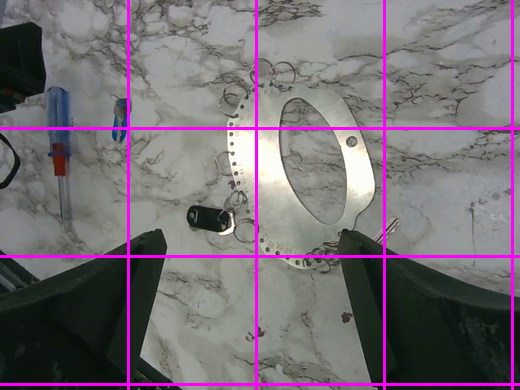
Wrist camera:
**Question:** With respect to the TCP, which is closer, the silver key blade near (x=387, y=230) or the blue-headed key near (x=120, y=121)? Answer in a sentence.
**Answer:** Of the blue-headed key near (x=120, y=121) and the silver key blade near (x=387, y=230), the fingertips are closer to the silver key blade.

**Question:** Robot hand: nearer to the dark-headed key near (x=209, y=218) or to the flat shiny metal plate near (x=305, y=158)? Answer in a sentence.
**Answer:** Comparing distances from the fingertips to the dark-headed key near (x=209, y=218) and to the flat shiny metal plate near (x=305, y=158), the shorter one belongs to the flat shiny metal plate.

